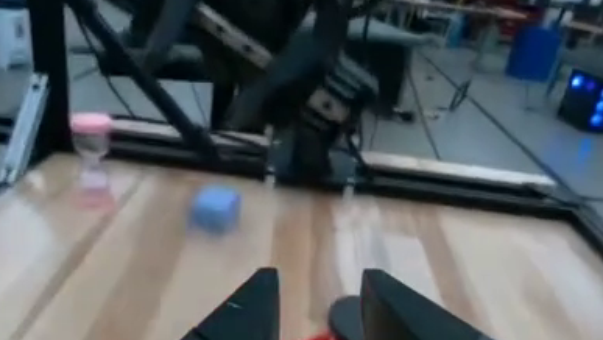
**Width across the blue block at pixel (215, 209), please. Give it in m.**
About 0.052 m, judging by the image.

